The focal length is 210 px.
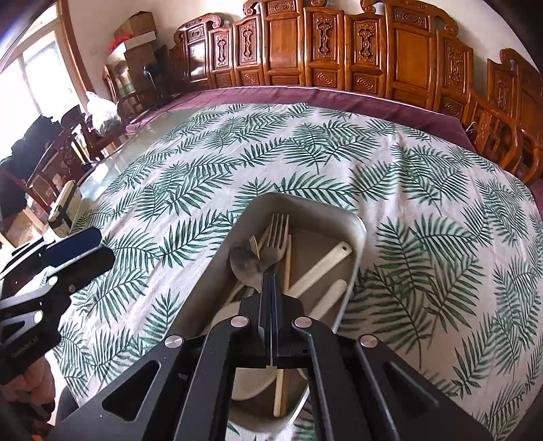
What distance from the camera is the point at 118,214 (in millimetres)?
339

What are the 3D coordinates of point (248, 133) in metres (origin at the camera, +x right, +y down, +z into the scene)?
(-0.048, -0.210, 0.424)

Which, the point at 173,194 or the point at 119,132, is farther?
the point at 119,132

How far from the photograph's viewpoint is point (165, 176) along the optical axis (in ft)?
1.228

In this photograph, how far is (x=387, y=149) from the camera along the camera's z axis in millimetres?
329

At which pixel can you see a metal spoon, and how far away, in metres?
(245,265), 0.203 metres

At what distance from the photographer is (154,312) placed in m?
0.210

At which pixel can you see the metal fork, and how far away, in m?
[276, 237], 0.238 m

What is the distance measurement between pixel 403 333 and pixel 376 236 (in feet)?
0.390

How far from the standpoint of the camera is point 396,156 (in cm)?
31.2

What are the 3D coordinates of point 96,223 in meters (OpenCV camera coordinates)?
(-0.379, -0.012, 0.338)

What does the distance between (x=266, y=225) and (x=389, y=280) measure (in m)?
0.153

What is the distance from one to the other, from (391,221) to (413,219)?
0.123 ft

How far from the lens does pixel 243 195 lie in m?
0.301

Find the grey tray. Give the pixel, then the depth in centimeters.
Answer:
(356, 234), 19.2 centimeters

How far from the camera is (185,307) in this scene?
159 millimetres

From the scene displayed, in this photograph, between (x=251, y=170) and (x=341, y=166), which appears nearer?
(x=341, y=166)

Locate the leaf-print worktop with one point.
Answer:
[203,163]

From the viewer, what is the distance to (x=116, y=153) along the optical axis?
0.556 meters

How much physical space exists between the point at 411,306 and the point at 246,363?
0.191 meters

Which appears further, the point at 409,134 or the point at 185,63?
the point at 185,63
